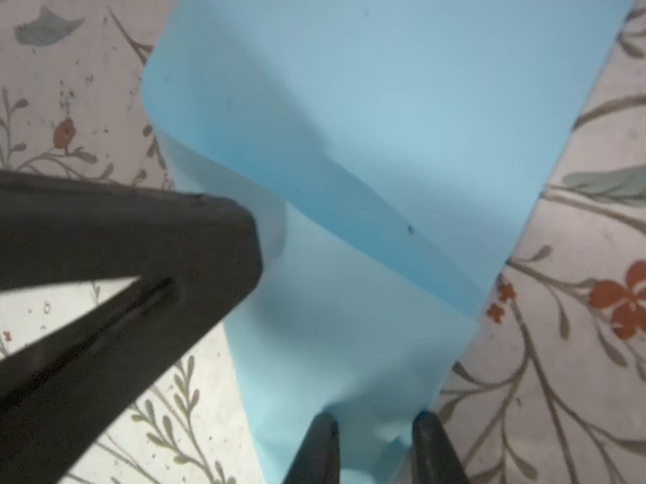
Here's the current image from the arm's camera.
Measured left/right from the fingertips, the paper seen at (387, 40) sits 3 mm to the right.
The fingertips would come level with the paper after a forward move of 37 mm.
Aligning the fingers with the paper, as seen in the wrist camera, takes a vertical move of 77 mm up.
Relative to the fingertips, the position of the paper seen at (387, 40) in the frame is higher.
